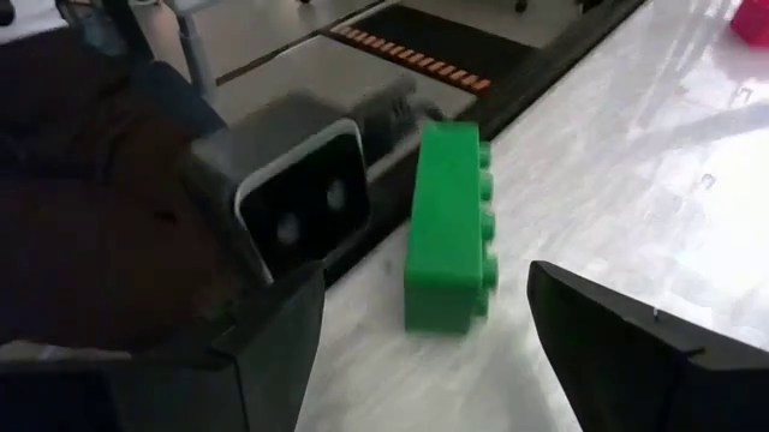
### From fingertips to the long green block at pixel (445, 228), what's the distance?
Approx. 1.7 cm

